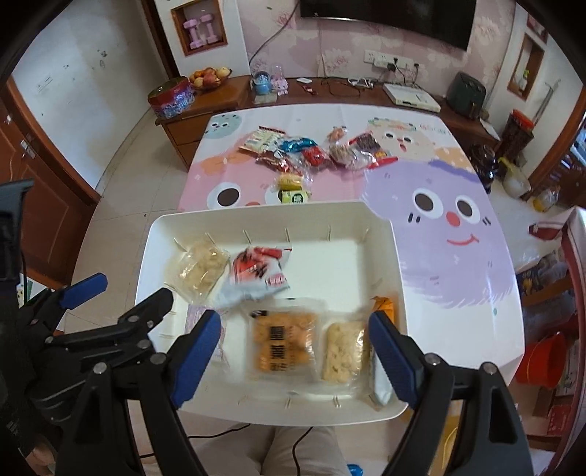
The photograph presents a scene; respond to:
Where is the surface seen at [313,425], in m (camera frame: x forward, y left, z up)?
(0.161, -0.018, -0.159)

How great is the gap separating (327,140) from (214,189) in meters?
0.252

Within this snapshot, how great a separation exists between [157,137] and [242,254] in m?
2.118

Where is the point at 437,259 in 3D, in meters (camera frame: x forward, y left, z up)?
(0.305, -0.229, -0.011)

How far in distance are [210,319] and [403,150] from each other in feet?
1.578

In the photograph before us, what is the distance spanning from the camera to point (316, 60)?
1.026 m

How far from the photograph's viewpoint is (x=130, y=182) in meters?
1.400

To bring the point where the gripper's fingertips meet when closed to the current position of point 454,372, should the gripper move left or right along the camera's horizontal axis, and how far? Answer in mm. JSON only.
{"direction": "right", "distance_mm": 63}

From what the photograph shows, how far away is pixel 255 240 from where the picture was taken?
32.4cm

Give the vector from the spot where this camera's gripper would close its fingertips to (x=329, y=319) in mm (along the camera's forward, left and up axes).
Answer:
(154, -46, -51)

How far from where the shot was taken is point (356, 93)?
1034 millimetres

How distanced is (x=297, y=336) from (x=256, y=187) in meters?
0.264

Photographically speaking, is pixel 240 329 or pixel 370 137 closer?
pixel 240 329

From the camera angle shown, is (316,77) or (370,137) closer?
(370,137)

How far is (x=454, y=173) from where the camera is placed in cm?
37.7

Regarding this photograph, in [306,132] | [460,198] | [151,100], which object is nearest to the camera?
[460,198]

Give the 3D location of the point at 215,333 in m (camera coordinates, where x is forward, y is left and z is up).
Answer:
(0.107, 0.041, -0.043)

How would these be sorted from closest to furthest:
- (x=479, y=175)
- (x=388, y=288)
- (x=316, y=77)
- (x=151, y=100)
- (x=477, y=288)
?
(x=388, y=288), (x=477, y=288), (x=151, y=100), (x=479, y=175), (x=316, y=77)

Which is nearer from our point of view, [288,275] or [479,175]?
[288,275]

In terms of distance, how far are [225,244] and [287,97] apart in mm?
1104

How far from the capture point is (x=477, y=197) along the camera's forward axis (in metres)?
0.350

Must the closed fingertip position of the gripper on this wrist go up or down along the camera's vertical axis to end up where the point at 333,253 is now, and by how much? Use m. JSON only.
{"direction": "up", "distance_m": 0.035}

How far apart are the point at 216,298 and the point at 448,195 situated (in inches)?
17.89

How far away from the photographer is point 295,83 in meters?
1.115

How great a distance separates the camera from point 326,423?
0.163m

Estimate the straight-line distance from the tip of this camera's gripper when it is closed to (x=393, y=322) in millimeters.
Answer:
140

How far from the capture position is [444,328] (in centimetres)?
26.1
